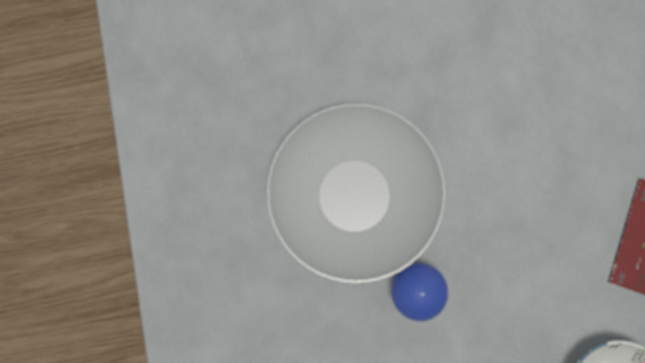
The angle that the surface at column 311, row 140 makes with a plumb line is 27 degrees.
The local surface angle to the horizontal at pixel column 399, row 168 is 54 degrees.
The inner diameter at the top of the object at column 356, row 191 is 19 cm.
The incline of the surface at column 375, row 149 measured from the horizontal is 54 degrees.
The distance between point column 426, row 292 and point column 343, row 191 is 16 cm.
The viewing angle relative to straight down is 4 degrees.
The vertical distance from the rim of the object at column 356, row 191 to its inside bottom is 10 cm.
